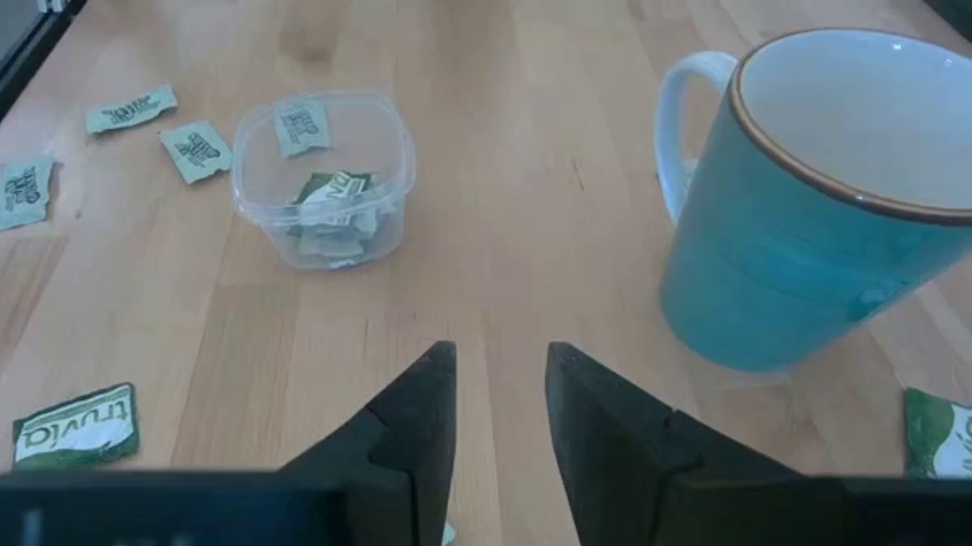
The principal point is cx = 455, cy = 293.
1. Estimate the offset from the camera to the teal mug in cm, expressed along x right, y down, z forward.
[10.9, -2.5, 15.4]
